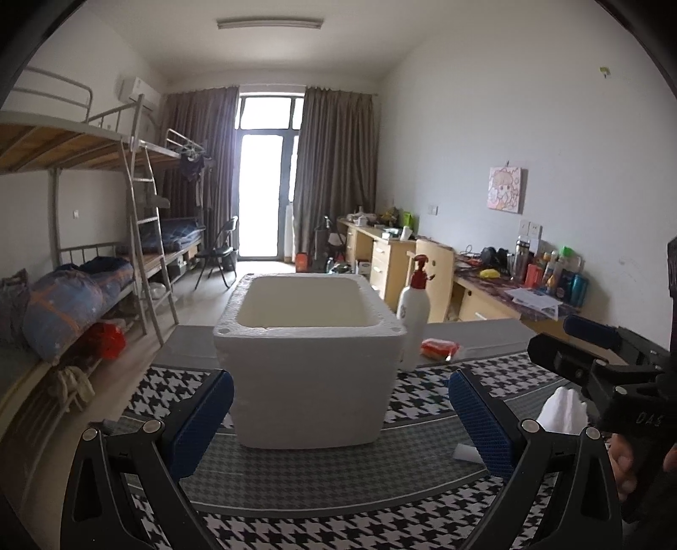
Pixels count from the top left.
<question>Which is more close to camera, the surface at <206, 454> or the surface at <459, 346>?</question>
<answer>The surface at <206, 454></answer>
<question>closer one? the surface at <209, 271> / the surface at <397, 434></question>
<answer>The surface at <397, 434></answer>
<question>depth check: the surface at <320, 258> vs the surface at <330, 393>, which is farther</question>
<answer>The surface at <320, 258></answer>
